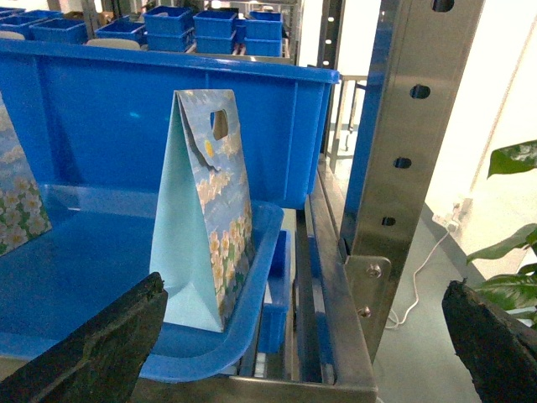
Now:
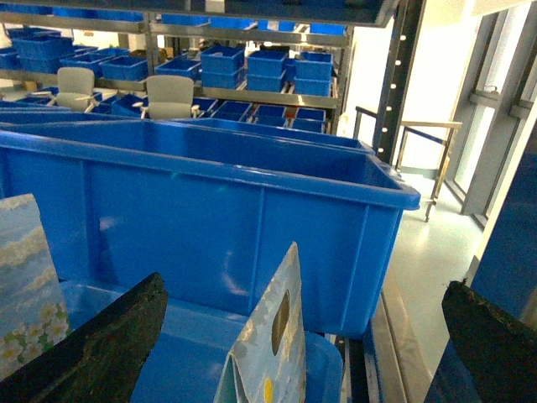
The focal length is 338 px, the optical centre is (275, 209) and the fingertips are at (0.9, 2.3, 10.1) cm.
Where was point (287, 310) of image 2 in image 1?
[226, 127]
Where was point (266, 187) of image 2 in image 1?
[210, 72]
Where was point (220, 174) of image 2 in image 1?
[168, 62]
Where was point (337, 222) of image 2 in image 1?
[273, 101]
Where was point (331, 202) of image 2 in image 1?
[267, 84]
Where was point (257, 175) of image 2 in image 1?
[201, 60]
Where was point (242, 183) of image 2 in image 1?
[189, 69]
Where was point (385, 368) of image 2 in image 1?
[319, 217]
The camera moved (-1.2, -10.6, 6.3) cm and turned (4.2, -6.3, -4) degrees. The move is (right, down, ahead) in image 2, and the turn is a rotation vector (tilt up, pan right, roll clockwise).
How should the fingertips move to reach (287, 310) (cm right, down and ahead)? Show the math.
In image 1: (226, 127)
Lens distortion: small
Without the rotation = (226, 127) rotated by (-4.2, 6.3, 4) degrees = (269, 152)
Disparity in y = 152 − 310 = -158 px
Pixels from centre = 152 − 209 = -57 px
Depth = (focal length × move down − pixels from centre × move ahead) / disparity = (338 × (-10.6) − (-57) × 6.3) / (-158) = (-3582.8 − (-359.1)) / (-158) = -3223.7 / (-158) = 20.4 cm
Right of the camera = (x − centre x) × depth / focal length = (287 − 275) × 20.4 / 338 = 0.7 cm
Down from the camera = (y − centre y) × depth / focal length = (310 − 209) × 20.4 / 338 = 6.1 cm
From the fingertips = (right, down, depth) − fingertips = (0.7, 6.1, 20.4) − (0.9, 2.3, 10.1) = (-0.2, 3.8, 10.3) cm
Would closing now pinch that exact spot? no
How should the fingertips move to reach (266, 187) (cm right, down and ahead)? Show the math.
In image 1: (210, 72)
Lens distortion: small
Without the rotation = (210, 72) rotated by (-4.2, 6.3, 4) degrees = (258, 99)
Disparity in y = 99 − 187 = -88 px
Pixels from centre = 99 − 209 = -110 px
Depth = (focal length × move down − pixels from centre × move ahead) / disparity = (338 × (-10.6) − (-110) × 6.3) / (-88) = (-3582.8 − (-693)) / (-88) = -2889.8 / (-88) = 32.8 cm
Right of the camera = (x − centre x) × depth / focal length = (266 − 275) × 32.8 / 338 = -0.9 cm
Down from the camera = (y − centre y) × depth / focal length = (187 − 209) × 32.8 / 338 = -2.1 cm
From the fingertips = (right, down, depth) − fingertips = (-0.9, -2.1, 32.8) − (0.9, 2.3, 10.1) = (-1.8, -4.4, 22.7) cm
Would closing now pinch that exact spot? no
